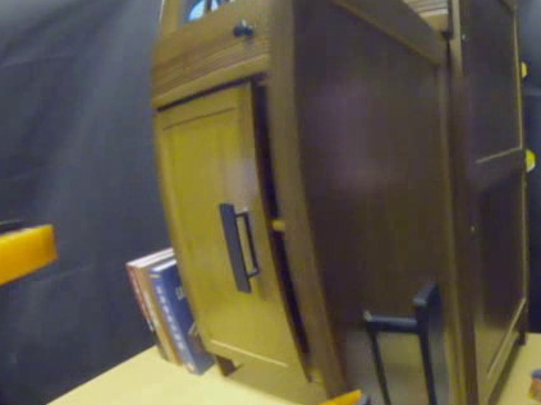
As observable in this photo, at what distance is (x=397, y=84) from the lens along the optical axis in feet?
0.799

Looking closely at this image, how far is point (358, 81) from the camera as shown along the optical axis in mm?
195

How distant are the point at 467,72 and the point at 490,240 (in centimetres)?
23.1

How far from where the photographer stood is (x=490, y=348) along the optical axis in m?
0.431

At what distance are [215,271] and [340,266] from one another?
55.6cm

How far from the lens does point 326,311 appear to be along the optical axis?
16.1 cm

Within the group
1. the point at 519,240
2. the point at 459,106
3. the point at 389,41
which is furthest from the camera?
the point at 519,240

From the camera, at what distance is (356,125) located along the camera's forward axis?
195 mm

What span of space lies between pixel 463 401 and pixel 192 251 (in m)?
0.530

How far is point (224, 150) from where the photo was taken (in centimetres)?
61.3

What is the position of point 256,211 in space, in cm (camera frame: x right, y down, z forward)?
(-2.0, 1.4, 58.1)

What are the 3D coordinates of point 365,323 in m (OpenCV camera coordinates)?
(0.043, 0.067, 0.187)

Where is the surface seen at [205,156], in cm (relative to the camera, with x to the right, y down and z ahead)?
(-11.0, -8.1, 65.4)

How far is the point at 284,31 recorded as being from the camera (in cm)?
14.6

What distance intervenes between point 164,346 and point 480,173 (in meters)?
0.865

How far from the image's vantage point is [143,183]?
135.2 centimetres

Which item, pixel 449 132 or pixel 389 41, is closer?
pixel 389 41

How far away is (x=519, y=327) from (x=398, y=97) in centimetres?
61.4

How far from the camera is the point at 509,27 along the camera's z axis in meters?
0.524

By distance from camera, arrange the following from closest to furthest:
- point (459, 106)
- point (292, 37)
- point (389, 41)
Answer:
point (292, 37) → point (389, 41) → point (459, 106)

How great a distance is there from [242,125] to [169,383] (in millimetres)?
674

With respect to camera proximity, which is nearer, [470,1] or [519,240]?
[470,1]

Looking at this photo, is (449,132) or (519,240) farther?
(519,240)
